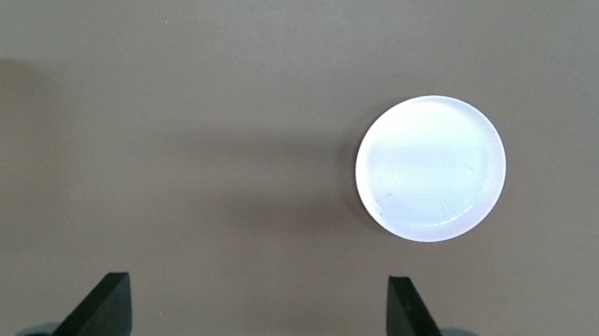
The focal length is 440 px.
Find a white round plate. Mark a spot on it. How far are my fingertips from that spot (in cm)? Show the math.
Where the fingertips would meet: at (262, 286), depth: about 16.4 cm
White round plate: at (430, 158), depth: about 55.2 cm
Ahead = object depth - fingertip depth = 55.2 - 16.4 = 38.8 cm
Right of the fingertips: about 18.6 cm
Down from the fingertips: about -2.0 cm
Total distance = sqrt(ahead^2 + right^2 + down^2) = sqrt(38.8^2 + 18.6^2 + (-2.0)^2) = 43.1 cm
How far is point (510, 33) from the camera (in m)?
0.53
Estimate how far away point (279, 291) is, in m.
0.58
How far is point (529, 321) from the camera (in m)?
0.58
